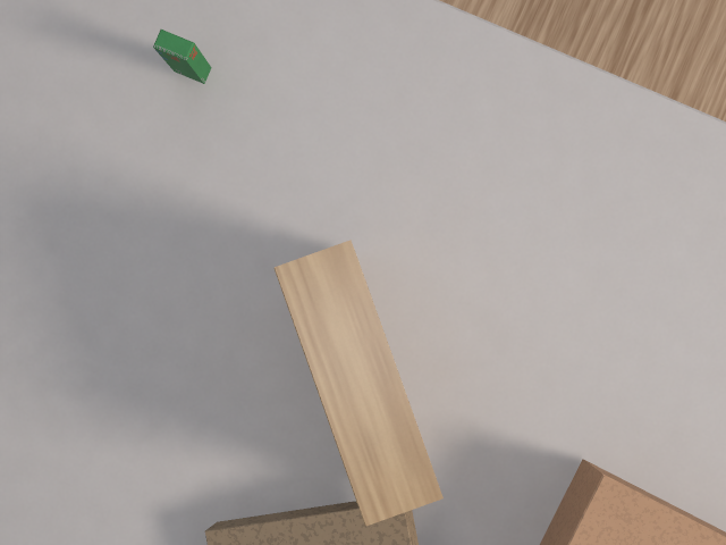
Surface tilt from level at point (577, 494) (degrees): 90 deg
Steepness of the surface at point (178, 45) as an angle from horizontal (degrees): 0 deg
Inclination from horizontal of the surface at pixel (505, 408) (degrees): 0 deg
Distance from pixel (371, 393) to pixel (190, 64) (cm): 21.6cm
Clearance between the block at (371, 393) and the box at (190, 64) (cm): 12.9cm
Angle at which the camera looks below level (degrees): 88 deg
